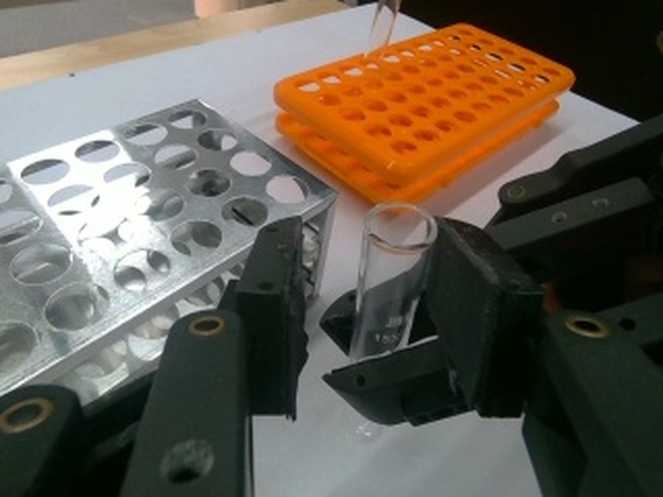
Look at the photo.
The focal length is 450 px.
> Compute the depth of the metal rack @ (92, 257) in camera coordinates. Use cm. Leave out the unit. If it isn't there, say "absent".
15.4
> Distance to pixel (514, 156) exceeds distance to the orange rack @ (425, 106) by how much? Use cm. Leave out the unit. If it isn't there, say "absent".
5.9
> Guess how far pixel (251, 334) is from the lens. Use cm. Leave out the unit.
7.9
